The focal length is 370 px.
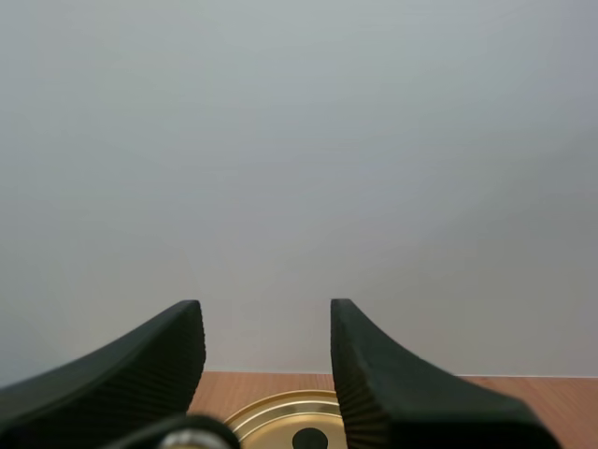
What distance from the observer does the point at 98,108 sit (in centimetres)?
37.1

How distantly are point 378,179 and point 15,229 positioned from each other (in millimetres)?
416

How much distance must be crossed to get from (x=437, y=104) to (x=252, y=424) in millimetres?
335

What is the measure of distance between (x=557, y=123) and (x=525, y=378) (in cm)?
29.6

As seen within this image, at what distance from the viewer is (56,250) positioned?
0.420m

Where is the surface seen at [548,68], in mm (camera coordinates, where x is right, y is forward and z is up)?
(234, 346, 149)

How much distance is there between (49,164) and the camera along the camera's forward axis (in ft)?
1.279

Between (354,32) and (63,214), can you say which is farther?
(63,214)

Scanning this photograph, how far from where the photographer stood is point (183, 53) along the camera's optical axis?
1.160ft

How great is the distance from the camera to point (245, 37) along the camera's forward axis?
0.347 meters

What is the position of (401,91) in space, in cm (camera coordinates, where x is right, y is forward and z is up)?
(9.4, 35.6, 13.0)

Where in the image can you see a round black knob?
(307, 438)

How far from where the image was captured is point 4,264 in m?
0.428

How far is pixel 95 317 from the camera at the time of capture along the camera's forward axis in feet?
1.455

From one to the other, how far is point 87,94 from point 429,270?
41.0cm

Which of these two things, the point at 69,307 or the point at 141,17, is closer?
the point at 141,17

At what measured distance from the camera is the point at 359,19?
13.31 inches
